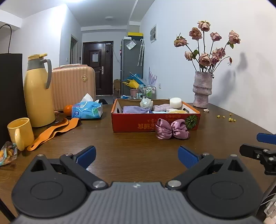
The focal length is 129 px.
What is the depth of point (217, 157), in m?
0.30
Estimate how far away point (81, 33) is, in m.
3.73
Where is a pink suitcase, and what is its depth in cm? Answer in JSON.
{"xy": [74, 85], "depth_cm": 58.5}
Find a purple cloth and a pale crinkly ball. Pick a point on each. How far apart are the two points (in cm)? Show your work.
Purple cloth: at (134, 109), depth ≈ 57.2 cm
Pale crinkly ball: at (146, 103), depth ≈ 58.0 cm
Difference in the image plane ≈ 5.9 cm
Depth difference = 58.0 - 57.2 = 0.8 cm
Total distance = sqrt(difference in the image plane^2 + depth difference^2) = sqrt(5.9^2 + 0.8^2) = 6.0 cm
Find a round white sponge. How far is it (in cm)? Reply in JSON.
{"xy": [175, 102], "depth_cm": 58.1}
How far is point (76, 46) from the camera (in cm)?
342.9
